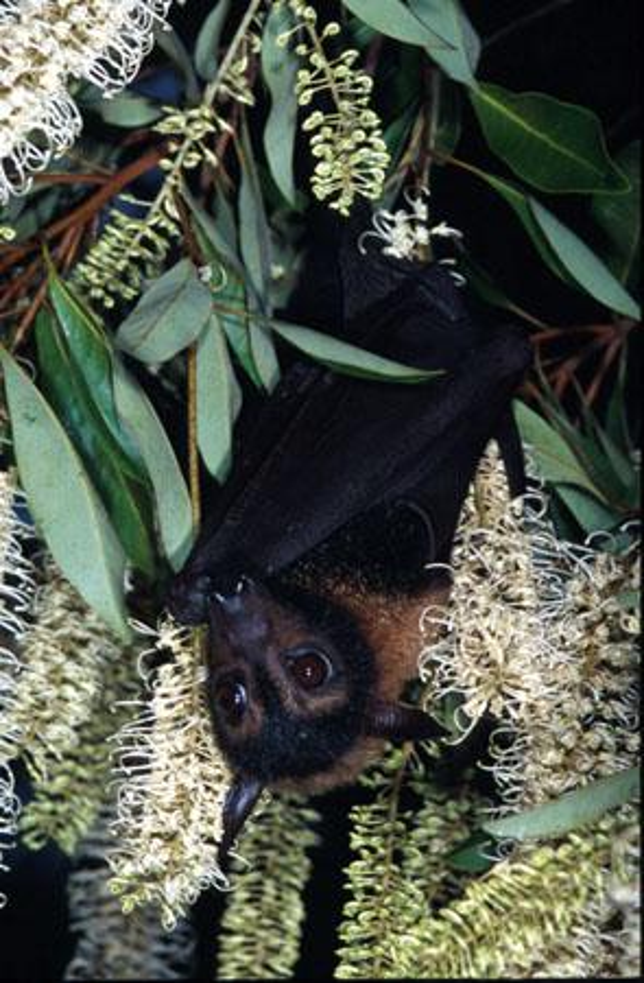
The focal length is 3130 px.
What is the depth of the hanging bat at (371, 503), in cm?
119.2
